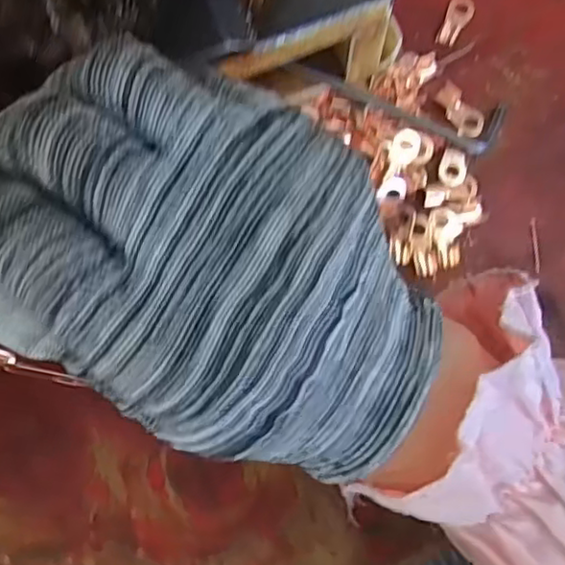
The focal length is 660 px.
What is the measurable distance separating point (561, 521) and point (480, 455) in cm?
3.4

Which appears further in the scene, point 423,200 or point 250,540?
point 423,200

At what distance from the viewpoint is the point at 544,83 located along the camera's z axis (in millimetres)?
303

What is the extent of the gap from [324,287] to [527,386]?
7.2 centimetres

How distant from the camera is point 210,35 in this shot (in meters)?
0.230

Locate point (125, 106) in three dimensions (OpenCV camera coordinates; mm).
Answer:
(-31, -34, 129)

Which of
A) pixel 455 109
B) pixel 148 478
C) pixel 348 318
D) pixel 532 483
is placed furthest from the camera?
pixel 455 109

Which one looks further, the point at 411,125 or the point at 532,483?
the point at 411,125

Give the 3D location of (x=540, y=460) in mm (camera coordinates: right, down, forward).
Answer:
(73, 50, 187)

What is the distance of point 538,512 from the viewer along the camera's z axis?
184 millimetres

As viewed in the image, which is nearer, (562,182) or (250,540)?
(250,540)

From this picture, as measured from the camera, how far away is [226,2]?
0.239 metres

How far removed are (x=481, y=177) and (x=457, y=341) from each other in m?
0.126

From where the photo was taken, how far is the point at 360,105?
290 millimetres

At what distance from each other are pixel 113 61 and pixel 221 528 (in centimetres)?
19.5

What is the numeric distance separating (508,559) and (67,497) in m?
0.169

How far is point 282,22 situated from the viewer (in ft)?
0.790

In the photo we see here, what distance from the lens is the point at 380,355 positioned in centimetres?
16.7

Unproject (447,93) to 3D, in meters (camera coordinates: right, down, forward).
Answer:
(0.074, -0.085, 0.299)

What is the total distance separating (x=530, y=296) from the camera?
0.669 feet

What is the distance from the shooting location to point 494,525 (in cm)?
18.7

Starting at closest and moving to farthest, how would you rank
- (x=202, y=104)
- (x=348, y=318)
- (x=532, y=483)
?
(x=202, y=104) < (x=348, y=318) < (x=532, y=483)

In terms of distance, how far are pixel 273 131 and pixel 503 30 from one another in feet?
0.712
